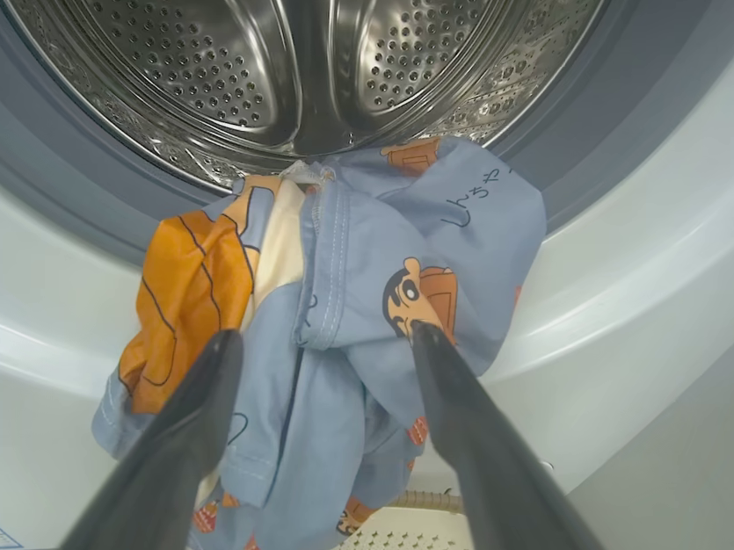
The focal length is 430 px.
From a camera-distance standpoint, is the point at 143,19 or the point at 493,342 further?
the point at 143,19

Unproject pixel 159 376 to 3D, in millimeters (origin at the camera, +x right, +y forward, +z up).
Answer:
(-86, 176, -42)

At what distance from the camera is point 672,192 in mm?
218

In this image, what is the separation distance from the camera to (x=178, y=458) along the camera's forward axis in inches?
2.73

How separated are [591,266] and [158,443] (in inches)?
9.27

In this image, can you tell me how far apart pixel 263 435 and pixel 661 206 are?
0.217m

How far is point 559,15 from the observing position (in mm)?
409

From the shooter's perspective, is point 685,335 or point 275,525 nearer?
point 275,525

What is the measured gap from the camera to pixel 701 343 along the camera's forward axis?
28.6 cm

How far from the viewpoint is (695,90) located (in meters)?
0.182

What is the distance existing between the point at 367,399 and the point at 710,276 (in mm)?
202

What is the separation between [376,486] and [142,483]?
0.486ft

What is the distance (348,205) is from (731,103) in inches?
6.80

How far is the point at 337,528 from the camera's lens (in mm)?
165

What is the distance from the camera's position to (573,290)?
25.1 centimetres

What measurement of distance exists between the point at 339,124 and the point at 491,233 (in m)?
0.388

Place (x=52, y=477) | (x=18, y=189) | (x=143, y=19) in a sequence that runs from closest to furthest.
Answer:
1. (x=18, y=189)
2. (x=52, y=477)
3. (x=143, y=19)

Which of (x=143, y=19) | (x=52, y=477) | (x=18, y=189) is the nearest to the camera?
(x=18, y=189)

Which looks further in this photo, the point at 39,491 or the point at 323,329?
the point at 39,491

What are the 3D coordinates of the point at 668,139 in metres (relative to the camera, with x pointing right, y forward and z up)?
(0.136, 0.199, 0.062)

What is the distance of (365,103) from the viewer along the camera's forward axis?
20.71 inches

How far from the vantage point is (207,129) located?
516 millimetres

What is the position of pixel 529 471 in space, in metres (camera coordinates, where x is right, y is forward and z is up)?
(0.024, 0.067, -0.029)
